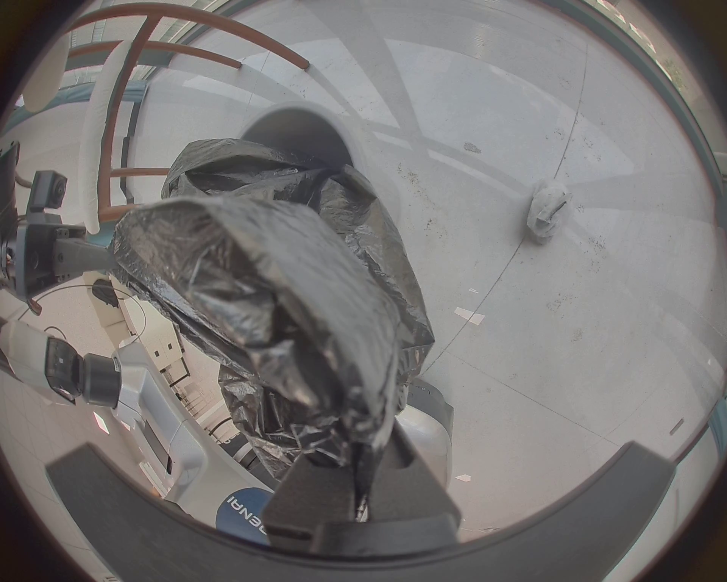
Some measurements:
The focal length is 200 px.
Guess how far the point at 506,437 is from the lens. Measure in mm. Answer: 458mm
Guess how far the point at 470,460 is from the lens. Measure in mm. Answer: 556mm
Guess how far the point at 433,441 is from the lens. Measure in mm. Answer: 274mm
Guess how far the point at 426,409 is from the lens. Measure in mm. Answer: 270mm
